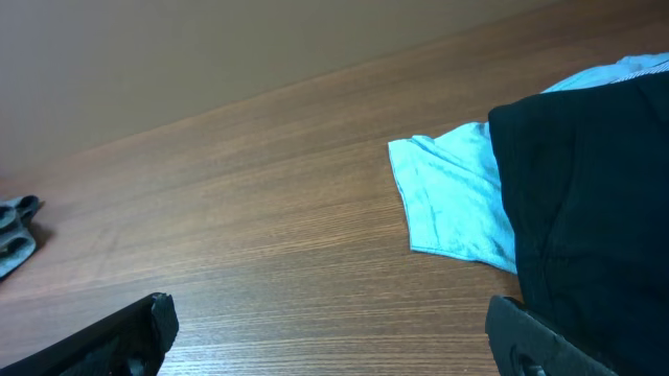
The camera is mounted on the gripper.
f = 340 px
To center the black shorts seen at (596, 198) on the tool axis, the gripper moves 176 mm to the right and 29 mm down.
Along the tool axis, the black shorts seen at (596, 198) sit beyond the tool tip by 130 mm.
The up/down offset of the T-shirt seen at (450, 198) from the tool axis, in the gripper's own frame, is 62 mm down.
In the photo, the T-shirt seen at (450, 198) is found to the right of the gripper.
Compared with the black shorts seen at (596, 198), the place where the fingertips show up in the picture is lower.
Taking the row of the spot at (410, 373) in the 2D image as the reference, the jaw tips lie above it.
